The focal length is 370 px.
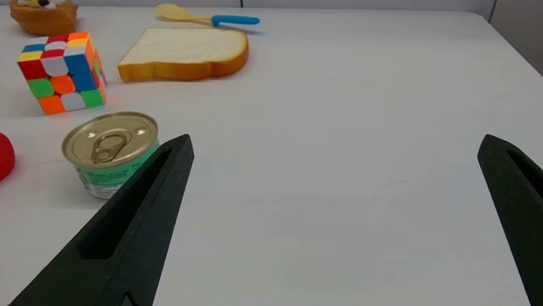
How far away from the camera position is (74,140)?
0.32 metres

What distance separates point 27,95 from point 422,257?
479 mm

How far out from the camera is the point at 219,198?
32.1cm

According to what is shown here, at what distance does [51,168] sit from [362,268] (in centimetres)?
30.1

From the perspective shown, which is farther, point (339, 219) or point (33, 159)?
point (33, 159)

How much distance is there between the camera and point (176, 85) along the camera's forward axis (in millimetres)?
471

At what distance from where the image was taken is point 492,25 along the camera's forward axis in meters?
0.64

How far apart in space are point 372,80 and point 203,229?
0.28 meters

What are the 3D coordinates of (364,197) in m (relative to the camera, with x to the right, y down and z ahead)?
(0.079, 0.038, 0.312)

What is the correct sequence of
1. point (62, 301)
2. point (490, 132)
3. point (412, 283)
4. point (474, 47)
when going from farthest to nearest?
point (474, 47)
point (490, 132)
point (412, 283)
point (62, 301)

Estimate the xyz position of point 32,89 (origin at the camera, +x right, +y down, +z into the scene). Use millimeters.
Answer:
(-254, -68, 418)

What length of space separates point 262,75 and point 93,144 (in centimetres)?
23.1

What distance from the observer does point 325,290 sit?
0.25 meters

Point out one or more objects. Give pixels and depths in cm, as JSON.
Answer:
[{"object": "spoon", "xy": [237, 20], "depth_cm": 58.6}]

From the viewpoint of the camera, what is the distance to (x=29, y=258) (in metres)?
0.29

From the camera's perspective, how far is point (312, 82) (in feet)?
1.51

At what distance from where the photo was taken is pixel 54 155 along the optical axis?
381 millimetres

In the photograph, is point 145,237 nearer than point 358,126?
Yes
